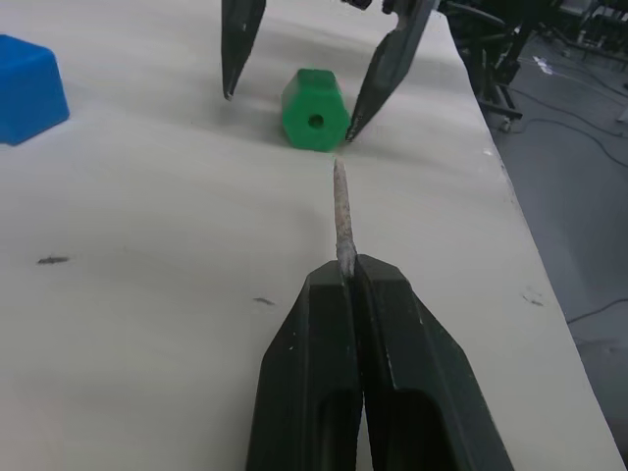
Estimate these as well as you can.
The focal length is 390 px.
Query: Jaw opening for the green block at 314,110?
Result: approximately 2.8 centimeters
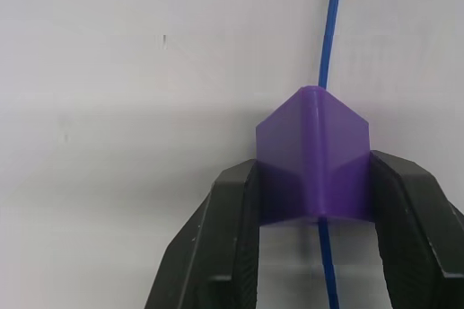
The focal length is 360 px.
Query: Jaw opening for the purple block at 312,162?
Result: approximately 3.0 centimeters
